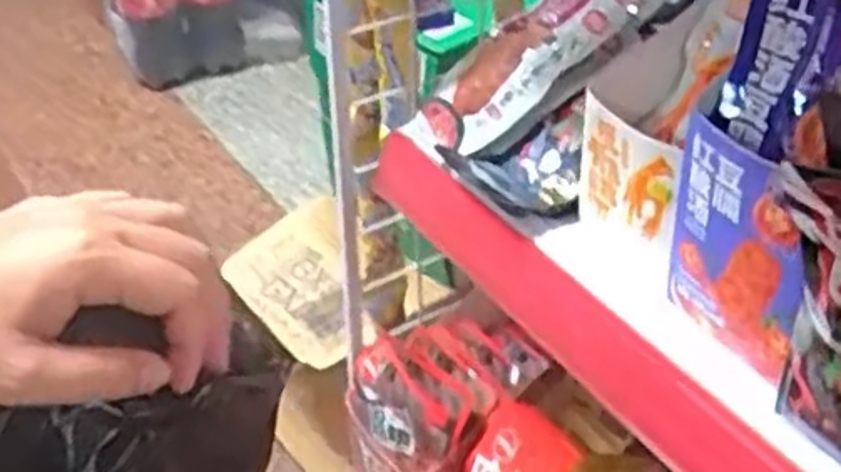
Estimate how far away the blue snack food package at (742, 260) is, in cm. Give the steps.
Edges: (700, 107), (775, 380)
Real size ≈ 12.9 cm
Size in pixels = √((775 − 700)² + (380 − 107)²) = 283 px
Focal length ≈ 1050 px
Distance = focal length × real size / size in pixels = 1050 × 12.9 / 283 = 47.9 cm
